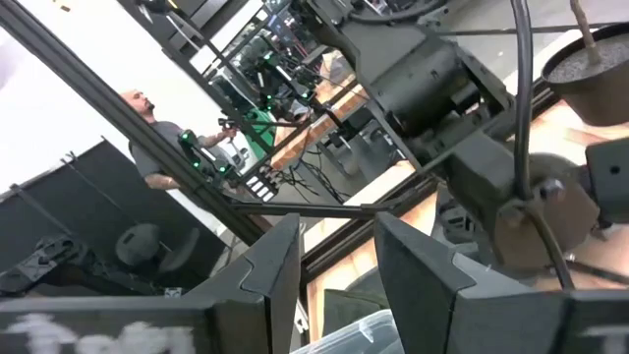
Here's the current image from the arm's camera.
the spot at pixel x=352, y=249 distance to camera: 645 mm
nearer the camera, the spot at pixel x=119, y=147 or the spot at pixel x=575, y=57: the spot at pixel x=575, y=57
measured distance the spot at pixel x=575, y=57 to the spot at pixel x=454, y=98: 380 mm
closer one (the spot at pixel x=71, y=64, the spot at pixel x=454, y=98): the spot at pixel x=454, y=98
depth order the spot at pixel x=217, y=255 vs the spot at pixel x=336, y=90 - farther: the spot at pixel x=217, y=255
straight-line distance the spot at pixel x=217, y=255 to the spot at pixel x=352, y=249: 3004 mm
